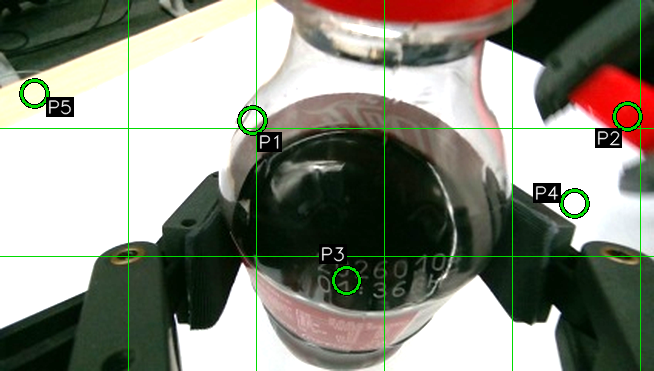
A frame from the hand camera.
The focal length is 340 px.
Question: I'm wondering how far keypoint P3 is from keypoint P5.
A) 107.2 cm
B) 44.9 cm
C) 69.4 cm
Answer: B

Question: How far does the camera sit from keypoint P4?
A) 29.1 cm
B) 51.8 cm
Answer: A

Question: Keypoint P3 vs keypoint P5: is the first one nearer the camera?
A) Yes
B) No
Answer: A

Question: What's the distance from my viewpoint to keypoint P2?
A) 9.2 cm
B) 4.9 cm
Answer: A

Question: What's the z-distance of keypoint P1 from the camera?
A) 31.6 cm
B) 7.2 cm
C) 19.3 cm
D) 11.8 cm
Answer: B

